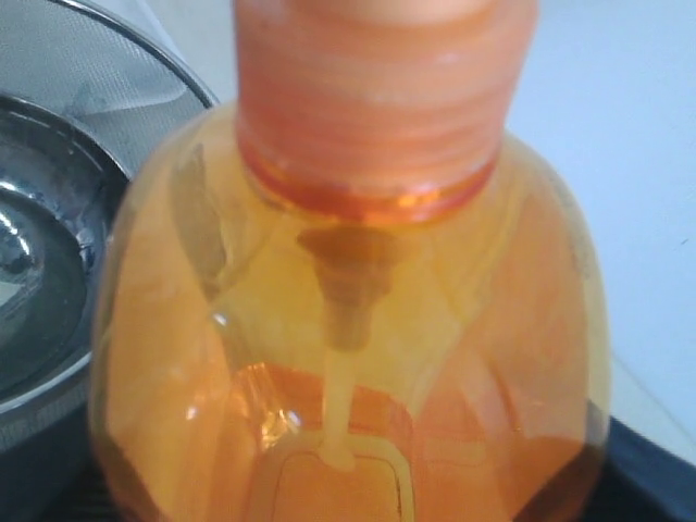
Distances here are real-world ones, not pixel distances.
A straight line from pixel column 58, row 335 to pixel column 534, row 111 would be 32 centimetres long.
In camera coordinates, pixel column 65, row 89 has a depth of 25 centimetres.
From the camera's viewpoint, the closer of pixel column 116, row 103 and pixel column 534, row 111 is pixel column 116, row 103.
Seen from the camera, of pixel column 119, row 71 and pixel column 58, row 335 the further one is pixel column 119, row 71.
